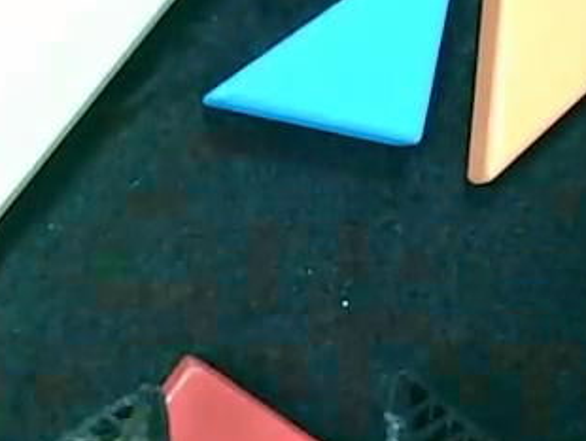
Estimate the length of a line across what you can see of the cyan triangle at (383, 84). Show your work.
Real size ≈ 2.4 cm
Endpoints: (329, 7), (420, 137)
Apparent size = √((420 − 329)² + (137 − 7)²) = 159 px
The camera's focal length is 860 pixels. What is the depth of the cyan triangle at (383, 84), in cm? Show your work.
Distance from the camera = focal length × real size ÷ apparent size = 860 × 2.4 ÷ 159 = 13.0 cm
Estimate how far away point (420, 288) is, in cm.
14.5
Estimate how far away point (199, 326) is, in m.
0.141
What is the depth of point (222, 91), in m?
0.130
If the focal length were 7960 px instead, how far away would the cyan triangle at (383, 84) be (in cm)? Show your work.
Distance from the camera = focal length × real size ÷ apparent size = 7960 × 2.4 ÷ 159 = 120.2 cm
